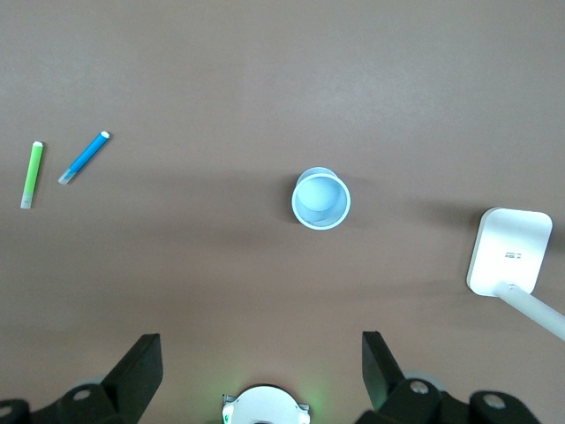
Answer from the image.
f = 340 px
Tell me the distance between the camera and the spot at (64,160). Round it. 63 cm
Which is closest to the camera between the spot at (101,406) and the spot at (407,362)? the spot at (101,406)
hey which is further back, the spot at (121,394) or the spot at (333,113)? the spot at (333,113)
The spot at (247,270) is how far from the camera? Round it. 67 cm
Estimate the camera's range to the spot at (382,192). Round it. 62 cm
